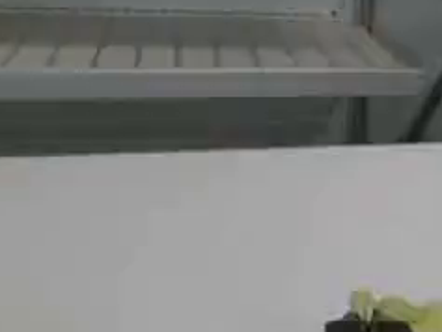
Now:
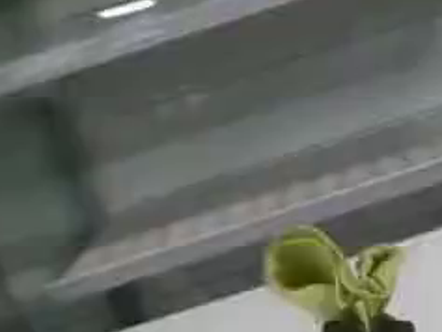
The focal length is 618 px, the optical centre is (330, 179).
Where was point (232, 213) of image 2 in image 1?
[24, 55]
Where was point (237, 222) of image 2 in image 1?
[27, 68]
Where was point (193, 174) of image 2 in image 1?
out of view
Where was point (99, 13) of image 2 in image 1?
out of view
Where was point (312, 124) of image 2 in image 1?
out of view
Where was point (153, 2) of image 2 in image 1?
out of view
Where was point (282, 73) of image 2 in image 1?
out of view
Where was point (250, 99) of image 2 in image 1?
out of view
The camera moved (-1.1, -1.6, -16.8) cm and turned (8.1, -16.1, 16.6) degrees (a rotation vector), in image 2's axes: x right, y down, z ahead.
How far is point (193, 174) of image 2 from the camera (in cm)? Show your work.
In image 1: out of view, so can't triangulate
Depth ≈ 139.5 cm
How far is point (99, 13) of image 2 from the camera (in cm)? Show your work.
In image 1: out of view, so can't triangulate
Depth ≈ 131.9 cm
